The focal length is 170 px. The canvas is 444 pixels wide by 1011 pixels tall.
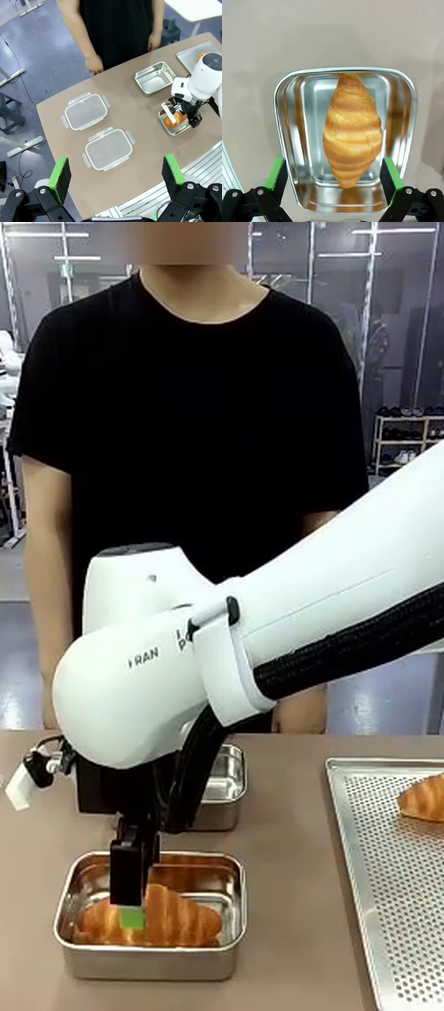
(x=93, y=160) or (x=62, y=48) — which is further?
(x=62, y=48)

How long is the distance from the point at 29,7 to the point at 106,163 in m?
3.209

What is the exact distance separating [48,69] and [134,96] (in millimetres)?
1533

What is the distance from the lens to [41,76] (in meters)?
1.925

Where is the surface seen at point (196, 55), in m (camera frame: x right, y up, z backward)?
(0.499, 0.330, -0.862)

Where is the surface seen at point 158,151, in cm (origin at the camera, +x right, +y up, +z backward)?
(20.3, -17.7, -69.3)

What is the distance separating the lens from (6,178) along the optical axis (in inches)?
60.43

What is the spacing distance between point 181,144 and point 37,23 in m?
2.728

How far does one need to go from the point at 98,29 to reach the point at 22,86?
1577 millimetres

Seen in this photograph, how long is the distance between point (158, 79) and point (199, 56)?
30.1 cm

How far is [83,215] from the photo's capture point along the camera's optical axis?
24.19 inches

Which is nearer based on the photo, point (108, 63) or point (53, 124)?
point (53, 124)

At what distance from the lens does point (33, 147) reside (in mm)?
1649

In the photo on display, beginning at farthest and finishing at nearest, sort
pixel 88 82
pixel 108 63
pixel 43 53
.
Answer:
pixel 43 53 → pixel 108 63 → pixel 88 82

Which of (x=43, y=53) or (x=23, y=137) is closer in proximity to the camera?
(x=23, y=137)

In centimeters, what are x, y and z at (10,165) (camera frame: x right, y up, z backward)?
(-113.4, -60.5, -159.0)

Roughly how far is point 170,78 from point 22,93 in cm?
175.6

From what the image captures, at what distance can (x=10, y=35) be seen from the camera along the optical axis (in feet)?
7.503

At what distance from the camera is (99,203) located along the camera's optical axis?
631 millimetres

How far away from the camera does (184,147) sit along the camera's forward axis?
68.8 centimetres

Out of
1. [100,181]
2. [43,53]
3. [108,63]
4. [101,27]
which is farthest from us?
[43,53]

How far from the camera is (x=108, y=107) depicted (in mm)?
777

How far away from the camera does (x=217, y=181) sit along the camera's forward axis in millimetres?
734
